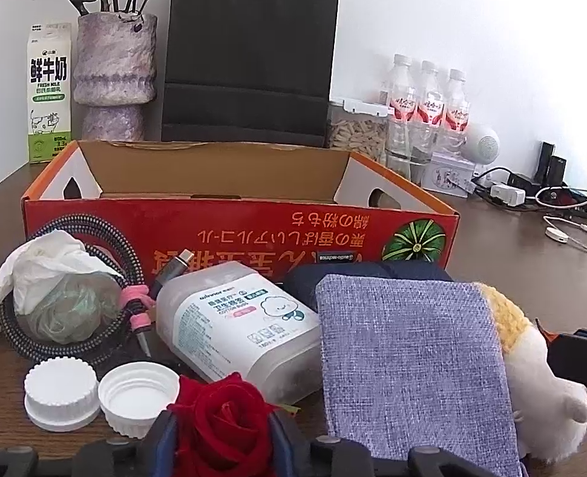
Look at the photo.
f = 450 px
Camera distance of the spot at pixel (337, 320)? The image puts the spot at pixel (337, 320) at a depth of 21.3cm.
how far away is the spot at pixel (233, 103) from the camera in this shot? Relative to the camera, the spot at pixel (233, 103) sits at a depth of 67.3cm.
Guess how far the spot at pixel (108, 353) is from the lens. The spot at pixel (108, 353) sits 22.4cm from the camera.
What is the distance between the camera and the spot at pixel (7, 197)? The distance from the camera to the spot at pixel (7, 197) is 48.3cm.
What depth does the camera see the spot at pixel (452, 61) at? The distance from the camera to the spot at pixel (452, 61) comes out to 82.1cm.
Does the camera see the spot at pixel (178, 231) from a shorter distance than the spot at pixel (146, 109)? Yes.
